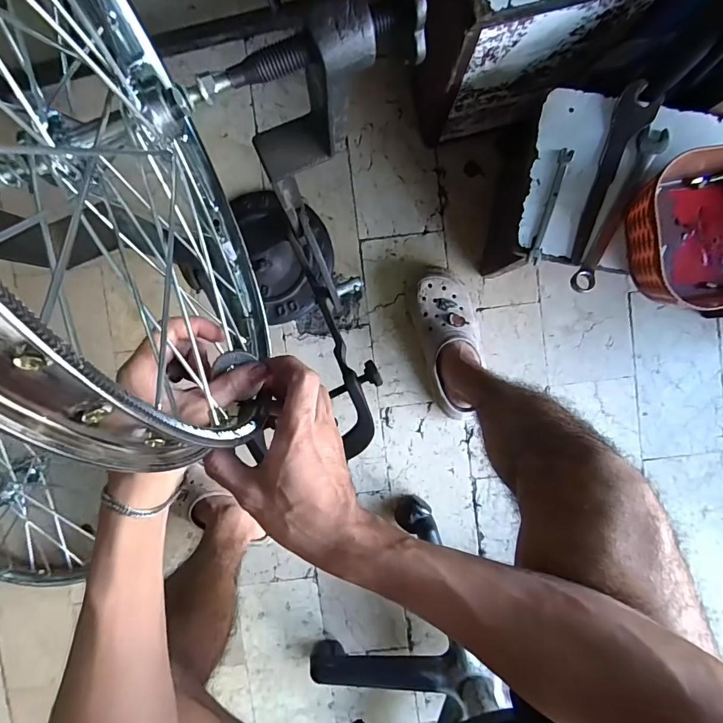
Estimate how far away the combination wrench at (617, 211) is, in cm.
49.2
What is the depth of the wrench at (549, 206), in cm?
49.2
